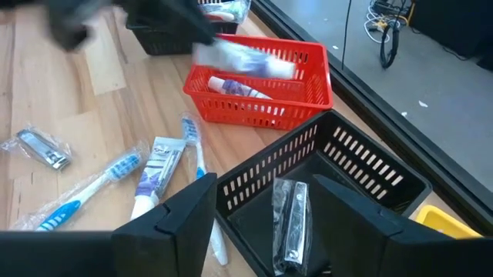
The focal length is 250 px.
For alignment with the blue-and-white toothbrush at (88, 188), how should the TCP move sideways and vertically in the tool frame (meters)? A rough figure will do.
0.16 m to the left / 0.07 m down
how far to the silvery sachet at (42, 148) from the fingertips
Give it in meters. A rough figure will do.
about 0.27 m
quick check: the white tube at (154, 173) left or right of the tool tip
left
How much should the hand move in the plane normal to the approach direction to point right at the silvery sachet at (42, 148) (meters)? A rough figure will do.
0.22 m to the left / 0.05 m down
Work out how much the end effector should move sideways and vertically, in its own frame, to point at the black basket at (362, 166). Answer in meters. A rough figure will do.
0.10 m to the right / 0.05 m down
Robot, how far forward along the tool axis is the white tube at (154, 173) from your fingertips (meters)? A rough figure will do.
about 0.12 m
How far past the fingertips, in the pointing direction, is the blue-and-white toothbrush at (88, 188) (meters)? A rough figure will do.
about 0.11 m
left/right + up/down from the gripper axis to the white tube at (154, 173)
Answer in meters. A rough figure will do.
0.10 m to the left / 0.06 m down
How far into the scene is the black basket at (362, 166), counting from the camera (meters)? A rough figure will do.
about 0.24 m
